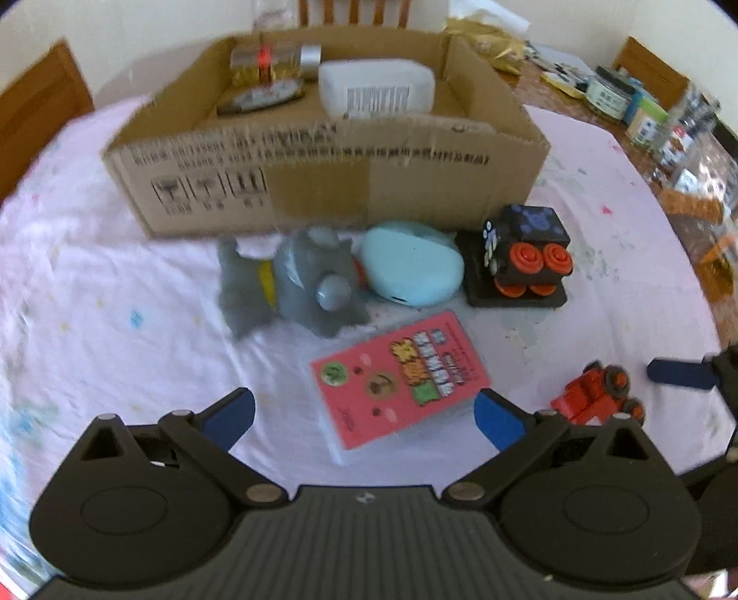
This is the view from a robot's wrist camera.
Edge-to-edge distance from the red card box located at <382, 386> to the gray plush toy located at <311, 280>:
11 mm
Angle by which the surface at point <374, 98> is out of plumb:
11°
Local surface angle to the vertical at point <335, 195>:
1°
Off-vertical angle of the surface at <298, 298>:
30°
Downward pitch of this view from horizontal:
60°
